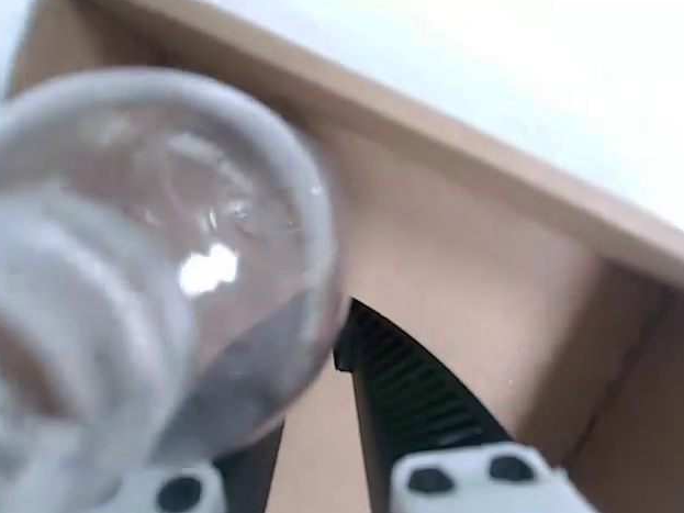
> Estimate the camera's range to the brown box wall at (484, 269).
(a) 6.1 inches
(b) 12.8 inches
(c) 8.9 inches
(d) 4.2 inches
(a) 6.1 inches
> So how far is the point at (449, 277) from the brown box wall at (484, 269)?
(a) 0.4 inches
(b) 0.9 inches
(a) 0.4 inches
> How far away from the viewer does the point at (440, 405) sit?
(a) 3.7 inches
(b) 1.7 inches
(a) 3.7 inches
